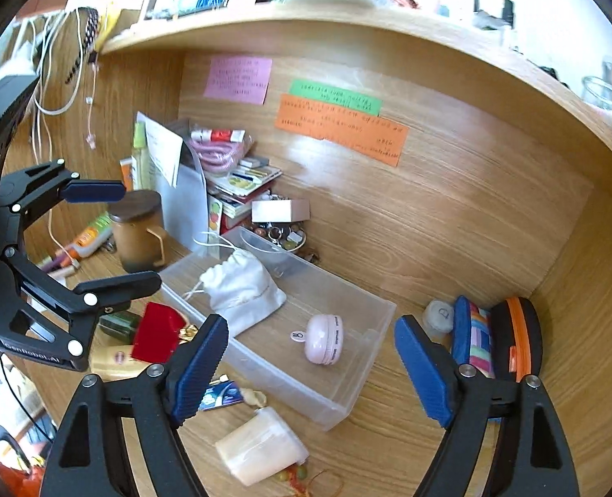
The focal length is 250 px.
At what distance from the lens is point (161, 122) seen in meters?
0.424

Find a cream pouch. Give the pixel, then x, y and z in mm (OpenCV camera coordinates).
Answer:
[260, 444], at (-38, 159, 158)

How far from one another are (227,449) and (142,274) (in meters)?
0.159

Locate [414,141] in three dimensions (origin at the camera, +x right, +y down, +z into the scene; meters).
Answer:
(0.151, -0.151, 0.308)

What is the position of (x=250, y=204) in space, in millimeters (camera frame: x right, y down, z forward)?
(-89, -72, 397)

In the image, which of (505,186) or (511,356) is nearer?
(511,356)

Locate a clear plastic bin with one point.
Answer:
(354,391)

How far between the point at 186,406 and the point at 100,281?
0.271ft

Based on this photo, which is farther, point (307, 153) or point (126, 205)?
point (307, 153)

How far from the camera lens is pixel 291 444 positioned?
161 millimetres

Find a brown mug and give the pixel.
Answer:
(135, 235)

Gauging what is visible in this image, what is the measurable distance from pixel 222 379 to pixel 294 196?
0.313m

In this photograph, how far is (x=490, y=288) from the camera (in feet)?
1.114

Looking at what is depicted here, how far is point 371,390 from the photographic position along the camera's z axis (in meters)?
0.275

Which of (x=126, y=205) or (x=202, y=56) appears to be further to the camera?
(x=202, y=56)

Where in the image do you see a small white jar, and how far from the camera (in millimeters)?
(438, 315), 366 millimeters

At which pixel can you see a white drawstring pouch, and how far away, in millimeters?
(242, 288), 300 millimeters

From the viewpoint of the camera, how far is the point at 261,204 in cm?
38.6

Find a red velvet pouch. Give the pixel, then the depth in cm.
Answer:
[156,337], 23.3 cm

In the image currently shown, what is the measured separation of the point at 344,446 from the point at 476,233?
0.341 metres

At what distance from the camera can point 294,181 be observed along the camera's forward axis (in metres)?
0.423

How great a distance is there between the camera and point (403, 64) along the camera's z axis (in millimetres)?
250

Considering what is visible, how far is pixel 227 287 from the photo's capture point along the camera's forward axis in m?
0.291
